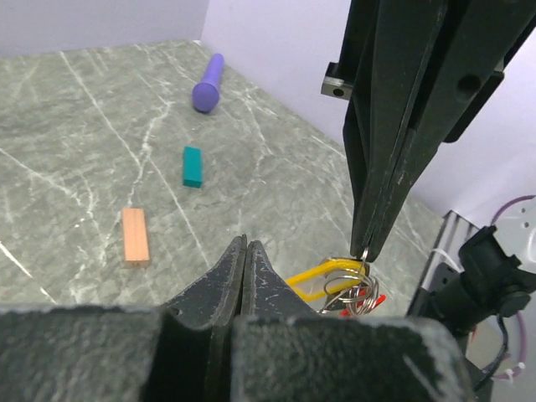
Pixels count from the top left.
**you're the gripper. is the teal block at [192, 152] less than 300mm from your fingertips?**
no

